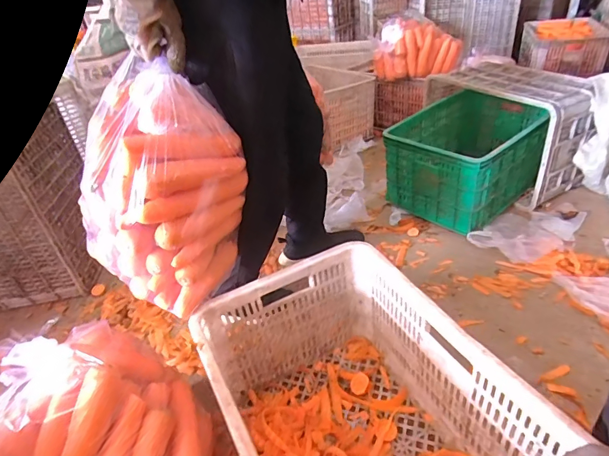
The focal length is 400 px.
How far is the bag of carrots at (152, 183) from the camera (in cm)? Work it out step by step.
Edge pixels: (168, 64), (134, 296)
Actual span ≈ 38.4 cm
Span in pixels = sqrt((168 - 134)^2 + (296 - 64)^2) = 234 px
Distance from the camera = focal length * actual span / span in pixels = 400 * 38.4 / 234 = 65.6 cm
